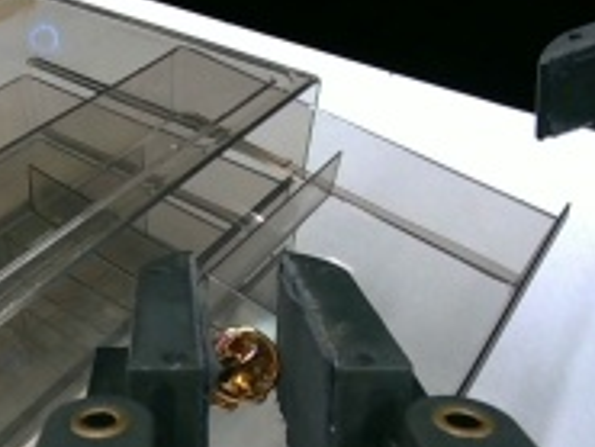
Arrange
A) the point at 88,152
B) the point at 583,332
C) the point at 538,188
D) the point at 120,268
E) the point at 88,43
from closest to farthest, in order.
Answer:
1. the point at 120,268
2. the point at 88,152
3. the point at 88,43
4. the point at 583,332
5. the point at 538,188

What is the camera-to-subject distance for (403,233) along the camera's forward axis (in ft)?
0.762

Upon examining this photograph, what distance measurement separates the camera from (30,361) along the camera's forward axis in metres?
0.155

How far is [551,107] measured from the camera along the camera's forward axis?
0.184 m

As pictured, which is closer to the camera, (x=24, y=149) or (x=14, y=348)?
(x=14, y=348)

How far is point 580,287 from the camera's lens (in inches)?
13.09

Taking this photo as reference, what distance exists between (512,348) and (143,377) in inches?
10.02

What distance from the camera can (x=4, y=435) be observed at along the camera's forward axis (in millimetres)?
155

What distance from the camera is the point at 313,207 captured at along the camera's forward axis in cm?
23.5

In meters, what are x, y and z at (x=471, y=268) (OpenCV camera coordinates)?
(0.052, 0.014, 0.224)

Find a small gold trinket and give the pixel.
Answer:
(246, 368)

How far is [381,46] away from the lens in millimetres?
1053

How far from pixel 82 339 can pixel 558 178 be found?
30.1 cm

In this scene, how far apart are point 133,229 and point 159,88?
6.7 centimetres

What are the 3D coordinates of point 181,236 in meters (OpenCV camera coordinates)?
(-0.034, 0.004, 0.202)

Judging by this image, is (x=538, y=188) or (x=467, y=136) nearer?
(x=538, y=188)

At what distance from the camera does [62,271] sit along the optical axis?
15.3 cm

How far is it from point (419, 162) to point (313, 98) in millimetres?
40
